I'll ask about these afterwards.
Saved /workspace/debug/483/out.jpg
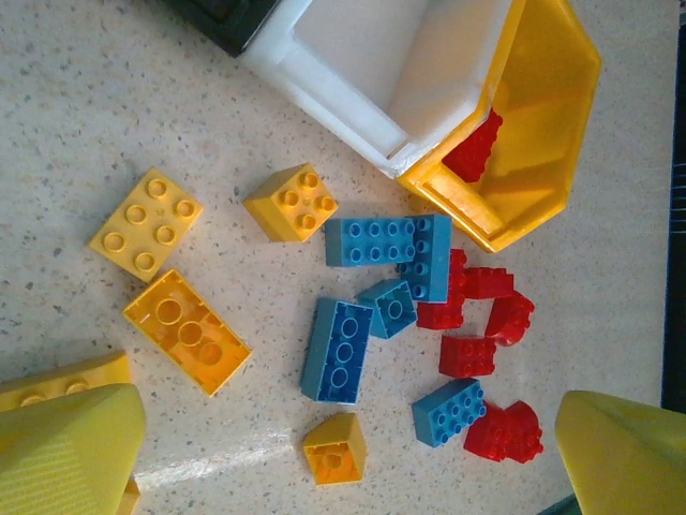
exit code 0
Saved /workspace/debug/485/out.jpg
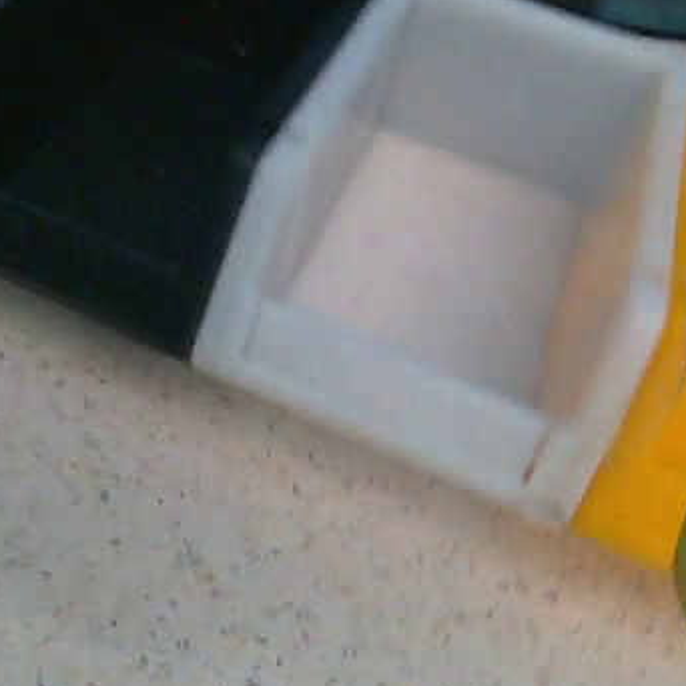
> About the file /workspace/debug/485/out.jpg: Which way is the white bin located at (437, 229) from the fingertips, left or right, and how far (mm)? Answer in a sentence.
That's 62mm to the right.
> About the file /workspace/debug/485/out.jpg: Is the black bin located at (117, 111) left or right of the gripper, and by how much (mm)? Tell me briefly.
Best guess: 79mm to the left.
